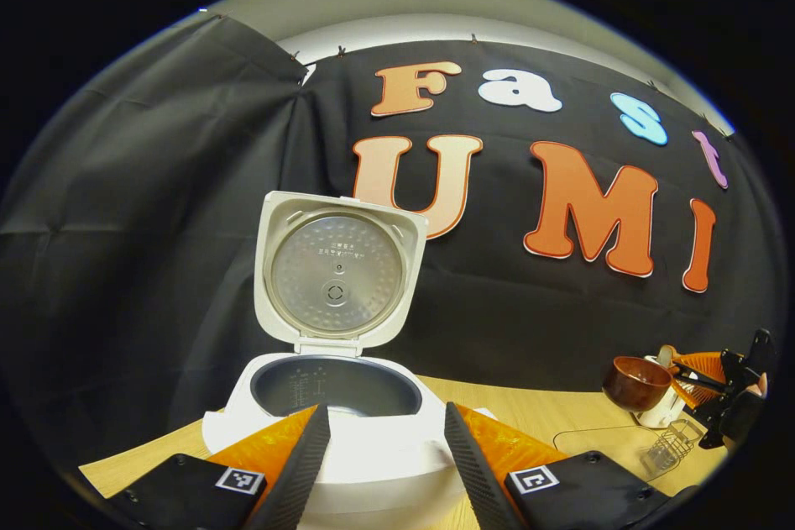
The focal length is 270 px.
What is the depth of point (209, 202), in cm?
55.3
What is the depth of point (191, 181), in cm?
48.6
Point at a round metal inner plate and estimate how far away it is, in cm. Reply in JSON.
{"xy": [338, 266], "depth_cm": 37.5}
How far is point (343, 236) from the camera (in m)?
0.36
